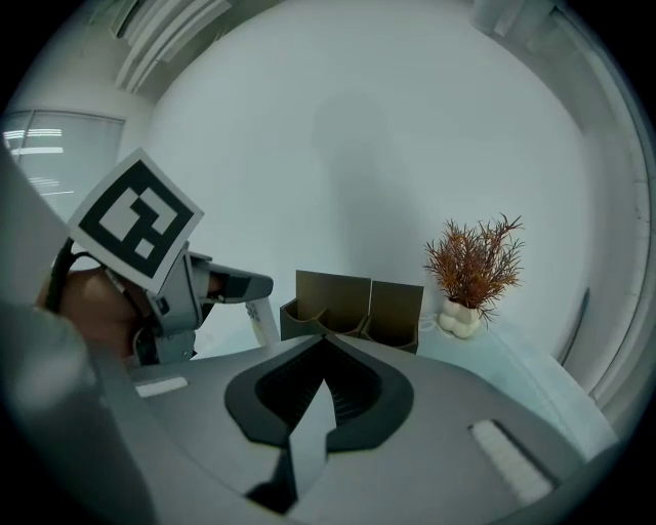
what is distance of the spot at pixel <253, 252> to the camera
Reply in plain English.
The distance from the camera to the spot at pixel <253, 252> is 548 millimetres.

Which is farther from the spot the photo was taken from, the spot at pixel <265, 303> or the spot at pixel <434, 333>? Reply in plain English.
Of the spot at pixel <265, 303> and the spot at pixel <434, 333>, the one farther from the camera is the spot at pixel <434, 333>.

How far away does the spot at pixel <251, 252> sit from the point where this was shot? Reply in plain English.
Along the camera's viewing axis, the spot at pixel <251, 252> is 551 millimetres out.

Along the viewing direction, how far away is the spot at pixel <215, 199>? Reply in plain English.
The photo places the spot at pixel <215, 199> at a depth of 563 millimetres.

